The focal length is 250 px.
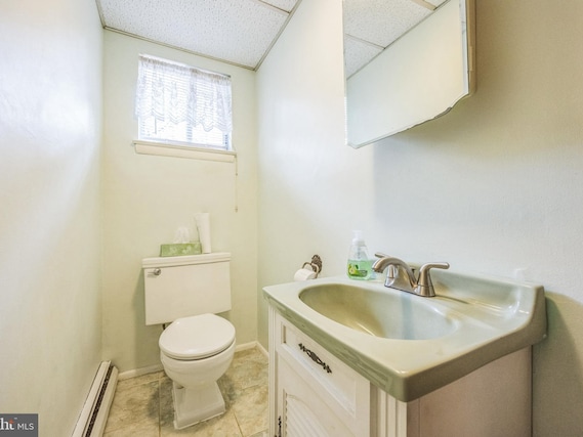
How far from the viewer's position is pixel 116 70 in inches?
66.5

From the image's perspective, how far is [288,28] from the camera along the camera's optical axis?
156cm

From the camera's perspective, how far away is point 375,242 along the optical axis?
3.14 feet

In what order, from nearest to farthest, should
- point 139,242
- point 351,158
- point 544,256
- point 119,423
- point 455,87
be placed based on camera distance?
point 544,256
point 455,87
point 351,158
point 119,423
point 139,242

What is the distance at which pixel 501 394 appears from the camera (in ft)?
1.63

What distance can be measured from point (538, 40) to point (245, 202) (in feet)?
5.81

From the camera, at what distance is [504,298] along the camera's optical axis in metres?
0.57

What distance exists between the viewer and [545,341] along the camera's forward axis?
528 millimetres

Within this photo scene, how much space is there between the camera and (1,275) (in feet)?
1.97

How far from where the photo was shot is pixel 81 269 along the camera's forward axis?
1187mm

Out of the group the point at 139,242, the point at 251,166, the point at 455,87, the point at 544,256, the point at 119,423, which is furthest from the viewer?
the point at 251,166

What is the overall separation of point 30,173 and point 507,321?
128cm

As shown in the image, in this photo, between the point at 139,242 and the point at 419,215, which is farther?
the point at 139,242

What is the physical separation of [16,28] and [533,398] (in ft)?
5.15

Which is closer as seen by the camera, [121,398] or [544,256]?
[544,256]

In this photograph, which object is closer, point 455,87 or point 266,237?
point 455,87

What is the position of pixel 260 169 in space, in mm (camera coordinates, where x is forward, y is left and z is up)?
(2000, 245, 396)

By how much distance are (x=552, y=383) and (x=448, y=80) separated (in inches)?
30.2

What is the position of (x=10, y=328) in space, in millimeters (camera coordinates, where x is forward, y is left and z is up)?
(632, 702, -275)

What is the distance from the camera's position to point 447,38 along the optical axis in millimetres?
694

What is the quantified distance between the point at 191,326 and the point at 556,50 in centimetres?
173

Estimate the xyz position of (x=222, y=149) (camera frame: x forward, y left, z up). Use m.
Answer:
(1.98, 0.54, 0.54)

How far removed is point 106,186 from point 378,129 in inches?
67.0
